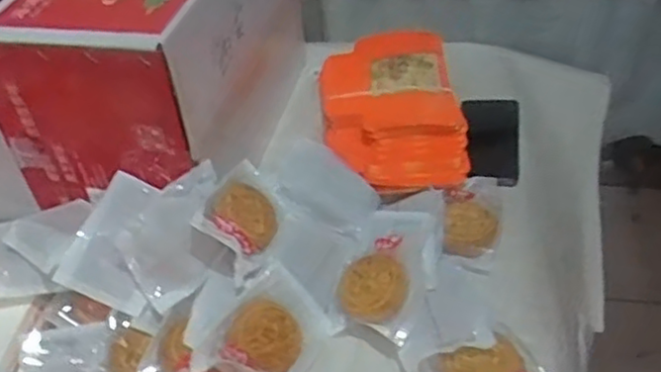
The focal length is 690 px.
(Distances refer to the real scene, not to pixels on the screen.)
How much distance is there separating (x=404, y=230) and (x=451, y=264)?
0.059m

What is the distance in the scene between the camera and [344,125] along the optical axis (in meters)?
0.848

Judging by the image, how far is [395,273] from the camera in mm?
659

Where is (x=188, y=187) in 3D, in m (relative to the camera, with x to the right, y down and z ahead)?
(-0.140, 0.001, 0.683)

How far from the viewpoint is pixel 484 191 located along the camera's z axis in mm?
785

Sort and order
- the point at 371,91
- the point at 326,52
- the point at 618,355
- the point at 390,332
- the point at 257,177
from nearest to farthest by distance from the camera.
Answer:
the point at 390,332, the point at 257,177, the point at 371,91, the point at 326,52, the point at 618,355

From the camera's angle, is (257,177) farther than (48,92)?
Yes

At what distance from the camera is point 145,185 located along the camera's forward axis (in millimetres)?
702

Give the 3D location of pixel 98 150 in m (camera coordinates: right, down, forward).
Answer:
(-0.234, -0.035, 0.695)

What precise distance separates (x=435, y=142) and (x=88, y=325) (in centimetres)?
42.6

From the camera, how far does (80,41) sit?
60.2 cm

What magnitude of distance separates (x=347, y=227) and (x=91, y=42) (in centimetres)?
31.5

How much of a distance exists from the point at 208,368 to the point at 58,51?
0.309 metres

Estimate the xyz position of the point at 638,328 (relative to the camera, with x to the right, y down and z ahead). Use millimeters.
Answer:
(642, 298, 1439)

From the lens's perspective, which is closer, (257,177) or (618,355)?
(257,177)

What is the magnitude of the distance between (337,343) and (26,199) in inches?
15.38

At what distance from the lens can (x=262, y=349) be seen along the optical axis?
2.032 ft

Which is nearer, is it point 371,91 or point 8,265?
point 8,265

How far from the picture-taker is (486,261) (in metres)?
0.714

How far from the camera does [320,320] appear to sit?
672 mm

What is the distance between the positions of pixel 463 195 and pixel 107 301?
0.395m

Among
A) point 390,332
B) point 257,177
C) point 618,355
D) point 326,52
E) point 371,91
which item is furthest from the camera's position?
point 618,355

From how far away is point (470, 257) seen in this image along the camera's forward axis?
71.7cm
